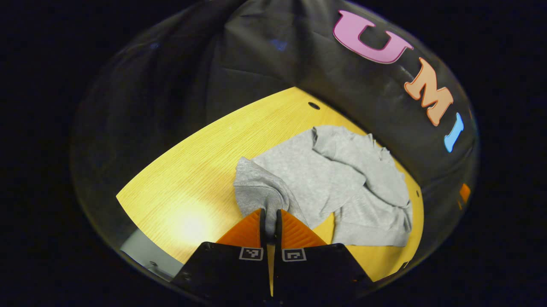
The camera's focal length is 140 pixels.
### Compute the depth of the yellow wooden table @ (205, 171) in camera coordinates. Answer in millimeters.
178 millimetres

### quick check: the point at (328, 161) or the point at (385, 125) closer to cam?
the point at (328, 161)

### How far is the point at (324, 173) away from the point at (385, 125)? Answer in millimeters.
486 millimetres

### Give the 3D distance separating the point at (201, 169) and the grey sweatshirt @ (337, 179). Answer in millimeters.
241 millimetres

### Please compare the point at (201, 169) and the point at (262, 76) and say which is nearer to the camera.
the point at (201, 169)

